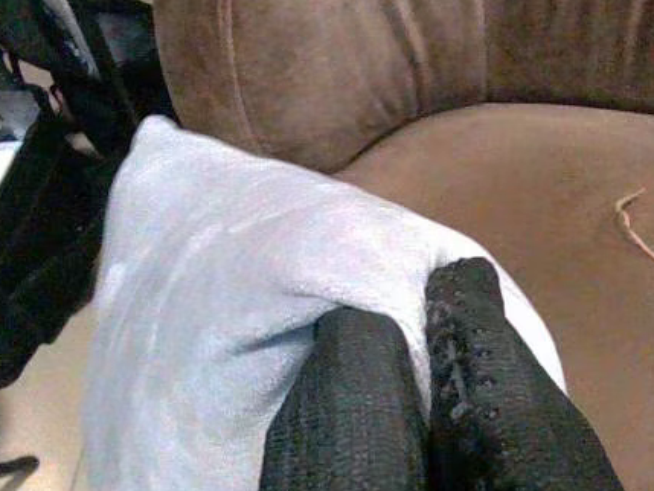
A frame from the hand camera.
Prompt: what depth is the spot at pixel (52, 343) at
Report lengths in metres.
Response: It's roughly 0.986 metres from the lens.

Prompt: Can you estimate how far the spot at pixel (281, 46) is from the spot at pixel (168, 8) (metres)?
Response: It's about 0.095 metres.

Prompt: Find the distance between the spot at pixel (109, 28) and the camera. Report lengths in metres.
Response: That's 1.162 metres.

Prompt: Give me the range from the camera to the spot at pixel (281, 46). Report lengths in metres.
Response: Roughly 0.520 metres from the viewpoint.

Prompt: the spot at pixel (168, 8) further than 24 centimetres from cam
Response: yes

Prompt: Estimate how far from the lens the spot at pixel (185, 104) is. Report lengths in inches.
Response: I'd say 21.6 inches.

